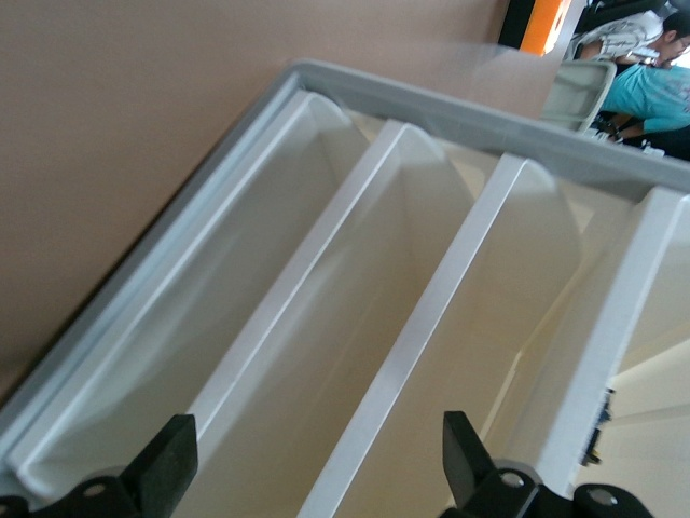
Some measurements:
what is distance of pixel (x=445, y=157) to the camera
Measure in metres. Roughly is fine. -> Pixel (x=445, y=157) sits about 0.23m away.
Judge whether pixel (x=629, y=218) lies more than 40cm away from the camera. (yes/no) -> no
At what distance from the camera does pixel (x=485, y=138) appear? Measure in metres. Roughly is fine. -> Approximately 0.21m.
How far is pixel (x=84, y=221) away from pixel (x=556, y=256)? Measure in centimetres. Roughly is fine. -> Around 26cm, point to point.
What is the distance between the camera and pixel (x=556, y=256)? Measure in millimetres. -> 254mm, roughly.
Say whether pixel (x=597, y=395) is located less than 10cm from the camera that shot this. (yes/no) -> no
